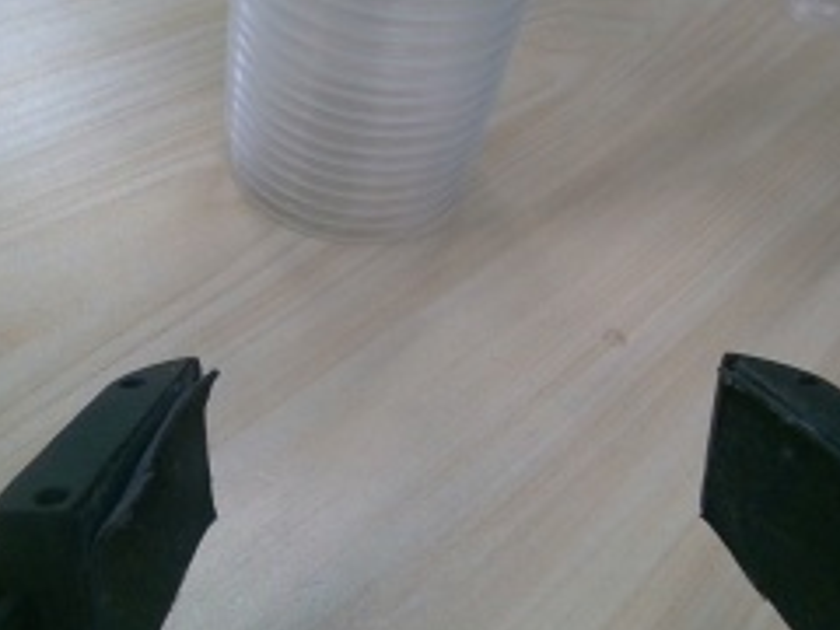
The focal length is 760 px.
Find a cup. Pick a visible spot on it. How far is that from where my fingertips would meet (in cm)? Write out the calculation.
Where the fingertips would meet: at (450, 408), depth ≈ 11.4 cm
Cup: at (372, 15), depth ≈ 15.3 cm
Forward = object depth − fingertip depth = 15.3 − 11.4 = 3.9 cm
Right of the fingertips ≈ -1.2 cm
Down from the fingertips ≈ -7.7 cm
Straight-line distance = √(forward² + right² + down²) = √(3.9² + (-1.2)² + (-7.7)²) = 8.7 cm
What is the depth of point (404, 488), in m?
0.167
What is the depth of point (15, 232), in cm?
18.9
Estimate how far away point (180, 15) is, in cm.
25.2
